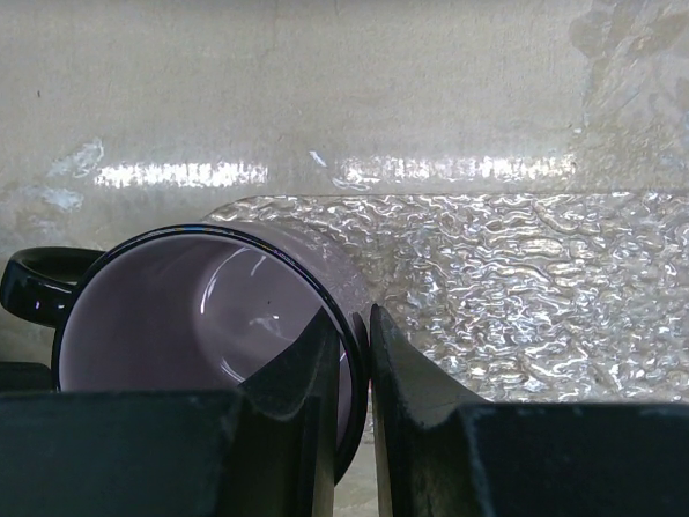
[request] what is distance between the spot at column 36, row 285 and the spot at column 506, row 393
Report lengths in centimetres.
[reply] roughly 18.9cm
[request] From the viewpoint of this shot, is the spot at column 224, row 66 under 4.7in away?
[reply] no
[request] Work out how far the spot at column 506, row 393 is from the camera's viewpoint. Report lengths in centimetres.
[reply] roughly 20.7cm
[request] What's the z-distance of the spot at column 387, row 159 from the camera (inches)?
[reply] roughly 8.1in
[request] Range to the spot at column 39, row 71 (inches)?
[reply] roughly 8.7in
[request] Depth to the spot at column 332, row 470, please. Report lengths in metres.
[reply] roughly 0.110m
